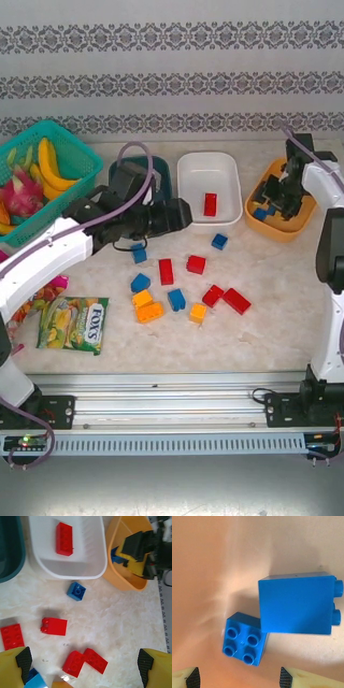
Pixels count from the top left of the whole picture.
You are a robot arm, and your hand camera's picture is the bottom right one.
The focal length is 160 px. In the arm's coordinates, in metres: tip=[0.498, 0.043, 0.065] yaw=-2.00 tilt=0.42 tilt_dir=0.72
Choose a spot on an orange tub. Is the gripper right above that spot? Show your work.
Orange tub: pixel (182, 576)
Where the gripper would land: (253, 653)
Offset right in the picture ~ -0.037 m
Offset up in the picture ~ 0.055 m
Picture right, in the arm's axes = (cos(yaw), sin(yaw)) = (cos(-2.00), sin(-2.00)) = (-0.416, -0.909)
Picture up, in the arm's axes = (-sin(yaw), cos(yaw)) = (0.909, -0.416)
Move = offset right * picture right + offset up * picture up = -0.037 * (-0.416, -0.909) + 0.055 * (0.909, -0.416) = (0.065, 0.011) m
Target = tip + move = (0.498, 0.043) + (0.065, 0.011) = (0.563, 0.054) m
Distance to move = sqrt(0.065**2 + 0.011**2) = 0.066 m
Lined up (within 0.02 m)? 0.066 >= 0.02, so no
